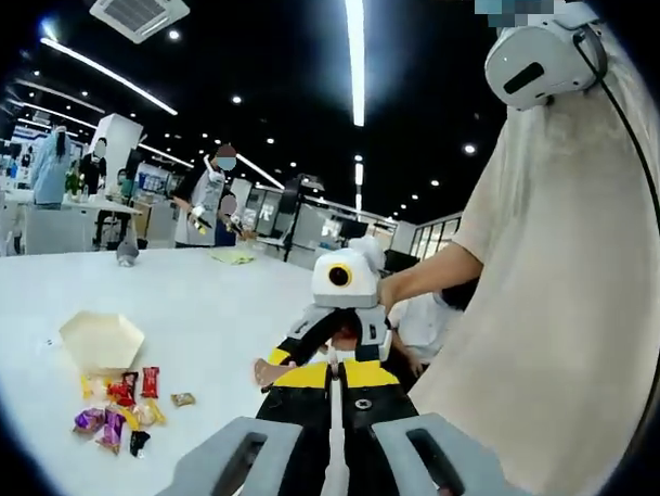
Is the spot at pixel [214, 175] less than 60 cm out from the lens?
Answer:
no
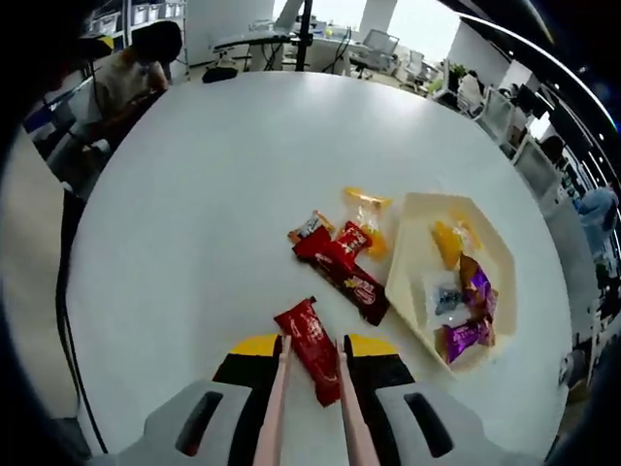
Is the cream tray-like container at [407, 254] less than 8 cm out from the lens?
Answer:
no
